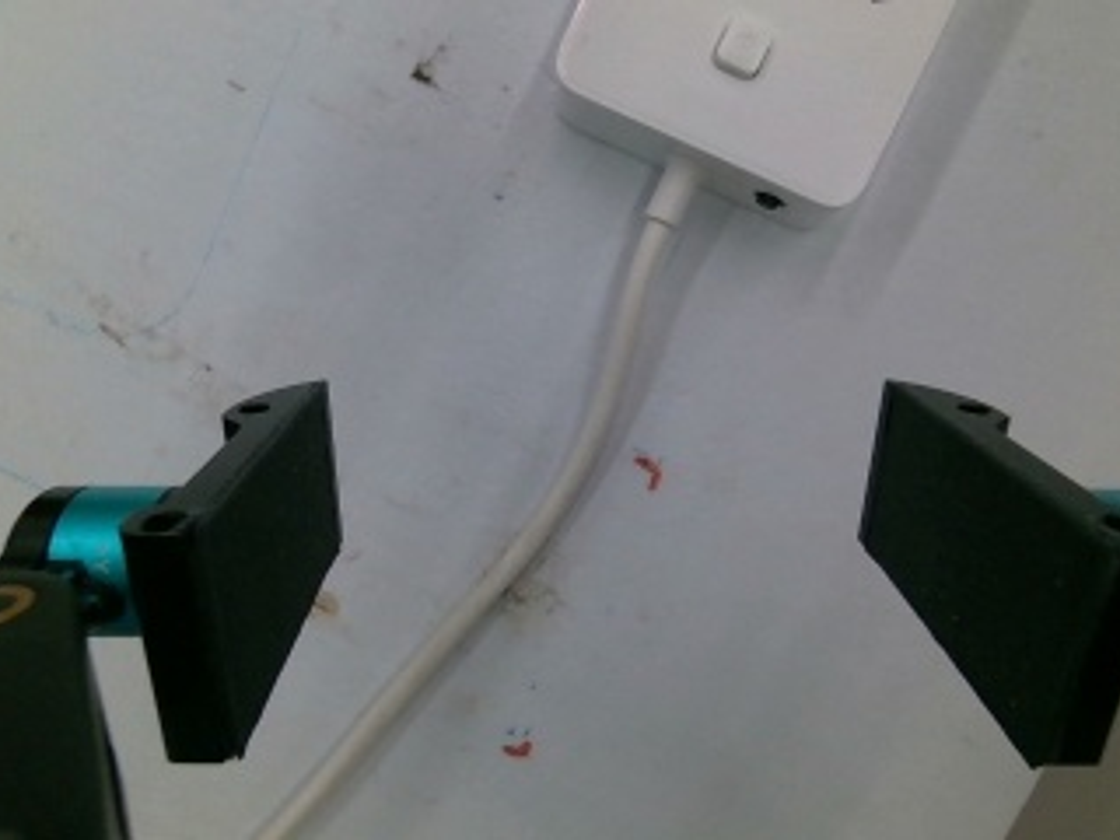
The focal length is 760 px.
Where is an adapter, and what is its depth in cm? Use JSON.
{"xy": [754, 85], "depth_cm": 19.0}
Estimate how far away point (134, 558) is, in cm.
7.0
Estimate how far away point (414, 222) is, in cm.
22.7
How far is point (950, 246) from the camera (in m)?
0.22
